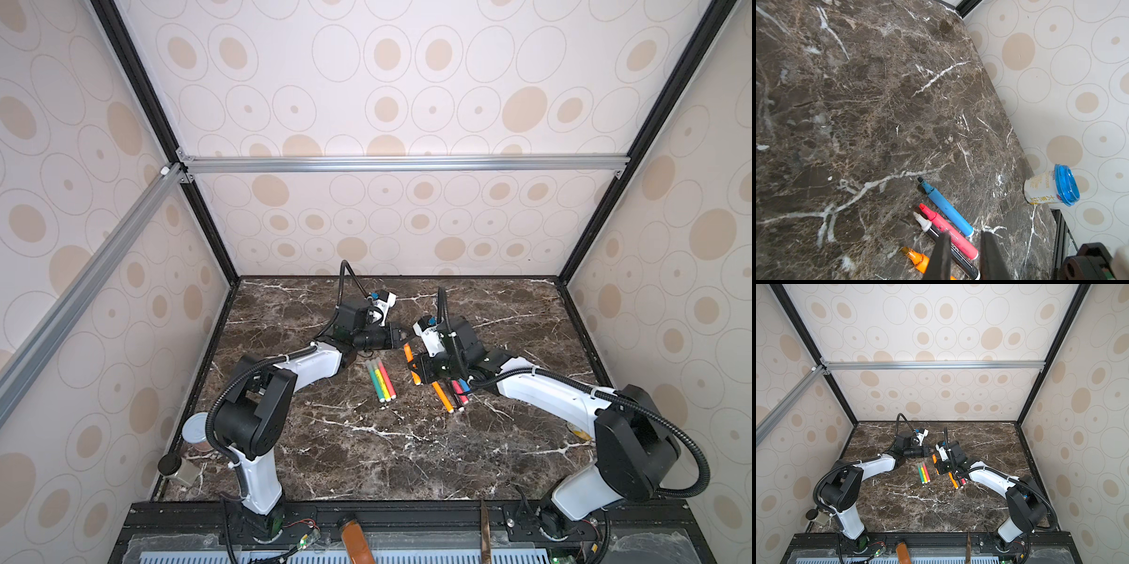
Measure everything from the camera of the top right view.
- fingers to the white cup at [1042, 189] forward along the tool axis (millimetres): 306
- side shift to align with the white cup at [1042, 189] (millimetres): right 192
